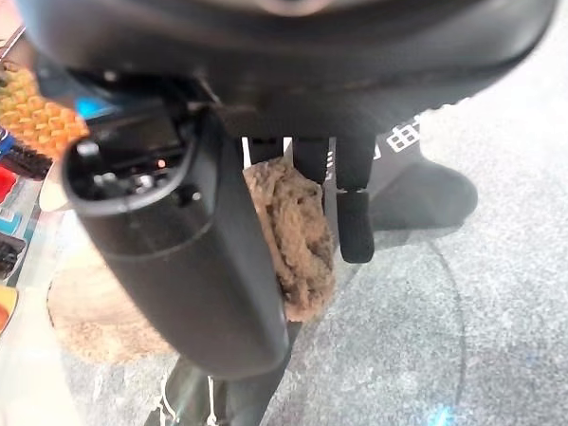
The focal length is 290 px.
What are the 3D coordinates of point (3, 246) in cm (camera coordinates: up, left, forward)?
(-5.0, 42.0, 42.3)

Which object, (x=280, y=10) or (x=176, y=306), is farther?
(x=176, y=306)

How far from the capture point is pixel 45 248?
428mm

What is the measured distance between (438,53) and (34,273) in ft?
1.752

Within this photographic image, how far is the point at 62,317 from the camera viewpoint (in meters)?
0.143

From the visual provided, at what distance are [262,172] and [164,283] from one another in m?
0.055

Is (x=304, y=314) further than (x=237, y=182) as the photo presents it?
Yes

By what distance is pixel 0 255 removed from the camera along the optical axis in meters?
0.414

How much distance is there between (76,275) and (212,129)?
12.2 centimetres

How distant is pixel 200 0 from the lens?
0.044 metres

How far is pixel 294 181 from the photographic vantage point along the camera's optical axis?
0.107 metres

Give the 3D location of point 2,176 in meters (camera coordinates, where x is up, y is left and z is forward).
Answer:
(0.066, 0.515, 0.519)

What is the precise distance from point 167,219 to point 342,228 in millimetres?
91

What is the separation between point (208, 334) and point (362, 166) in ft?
0.285

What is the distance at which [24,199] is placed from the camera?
0.511 meters

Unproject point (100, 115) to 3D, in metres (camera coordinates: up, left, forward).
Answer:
(0.019, 0.035, 0.055)

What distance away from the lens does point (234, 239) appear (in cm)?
6.4

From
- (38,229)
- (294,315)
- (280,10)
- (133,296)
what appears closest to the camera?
(280,10)

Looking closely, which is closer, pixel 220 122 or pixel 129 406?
pixel 220 122

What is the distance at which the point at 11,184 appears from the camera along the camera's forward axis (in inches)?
20.36

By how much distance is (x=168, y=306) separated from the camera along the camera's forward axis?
0.067 meters

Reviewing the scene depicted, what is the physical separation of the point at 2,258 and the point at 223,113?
53.8 centimetres

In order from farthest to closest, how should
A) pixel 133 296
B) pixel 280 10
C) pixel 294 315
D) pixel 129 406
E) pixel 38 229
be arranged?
1. pixel 38 229
2. pixel 129 406
3. pixel 294 315
4. pixel 133 296
5. pixel 280 10
